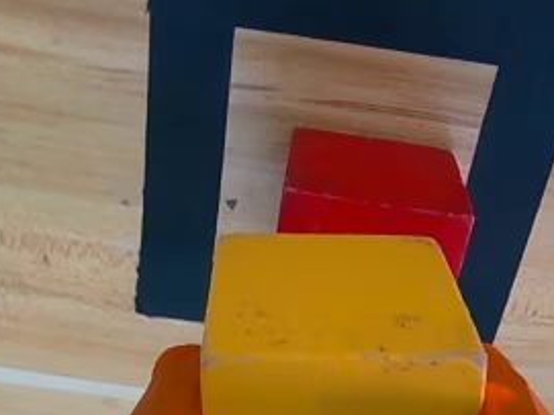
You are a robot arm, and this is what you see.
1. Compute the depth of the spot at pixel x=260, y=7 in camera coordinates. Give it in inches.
7.6 in
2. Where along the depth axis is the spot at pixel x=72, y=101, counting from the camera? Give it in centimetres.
20.5 cm
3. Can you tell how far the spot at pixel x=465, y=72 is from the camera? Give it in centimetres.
19.4 cm
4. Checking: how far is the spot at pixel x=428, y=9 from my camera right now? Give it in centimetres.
18.9 cm
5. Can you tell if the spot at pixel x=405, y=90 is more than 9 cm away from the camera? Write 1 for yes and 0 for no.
1
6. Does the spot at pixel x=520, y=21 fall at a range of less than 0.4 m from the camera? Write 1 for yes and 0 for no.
1
